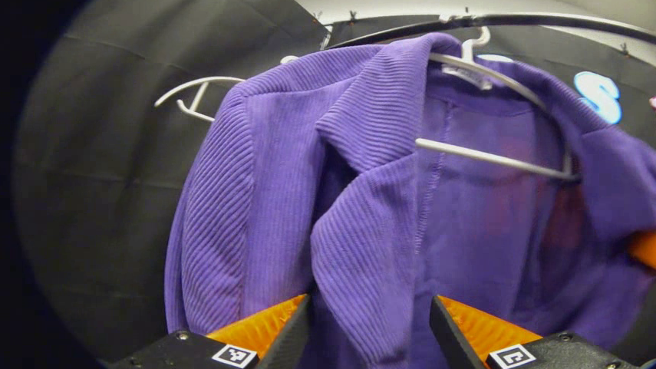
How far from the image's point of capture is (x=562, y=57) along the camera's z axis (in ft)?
1.458

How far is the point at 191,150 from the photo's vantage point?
25.18 inches

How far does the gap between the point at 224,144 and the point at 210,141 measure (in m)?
0.014

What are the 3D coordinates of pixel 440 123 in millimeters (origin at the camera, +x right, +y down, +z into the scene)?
(104, -66, 209)

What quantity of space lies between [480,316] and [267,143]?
0.189m

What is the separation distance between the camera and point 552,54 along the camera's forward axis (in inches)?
18.48

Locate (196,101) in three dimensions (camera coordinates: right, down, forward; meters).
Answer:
(-0.194, -0.129, 0.297)

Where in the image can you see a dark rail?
[539,22]

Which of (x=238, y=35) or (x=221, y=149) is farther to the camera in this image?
(x=238, y=35)

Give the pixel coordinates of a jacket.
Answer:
[379, 210]

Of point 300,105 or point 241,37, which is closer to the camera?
point 300,105

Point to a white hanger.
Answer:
(493, 159)

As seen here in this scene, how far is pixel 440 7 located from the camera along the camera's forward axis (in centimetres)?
72.1

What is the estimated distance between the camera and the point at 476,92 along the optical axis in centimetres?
19.5

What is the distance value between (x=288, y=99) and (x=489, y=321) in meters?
0.221

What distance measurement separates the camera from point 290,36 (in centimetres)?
86.3

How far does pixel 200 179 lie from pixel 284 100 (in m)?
0.093

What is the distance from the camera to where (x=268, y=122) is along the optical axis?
177 mm

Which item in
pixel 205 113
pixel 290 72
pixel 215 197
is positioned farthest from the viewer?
pixel 205 113

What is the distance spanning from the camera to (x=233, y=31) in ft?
2.163
